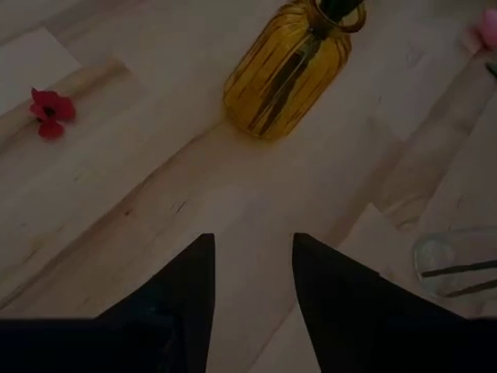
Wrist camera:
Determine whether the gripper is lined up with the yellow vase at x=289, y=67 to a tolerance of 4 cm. no
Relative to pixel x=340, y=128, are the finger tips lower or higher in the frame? lower
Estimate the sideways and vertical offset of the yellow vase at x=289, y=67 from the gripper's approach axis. 3.1 cm to the right; 5.5 cm up
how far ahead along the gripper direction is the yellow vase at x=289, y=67 13.0 cm
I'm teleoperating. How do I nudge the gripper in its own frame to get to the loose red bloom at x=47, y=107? 13.0 cm to the left; 3.1 cm up; 13.4 cm forward
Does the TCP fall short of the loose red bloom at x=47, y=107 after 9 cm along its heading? yes
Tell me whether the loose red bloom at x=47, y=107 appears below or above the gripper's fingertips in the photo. above
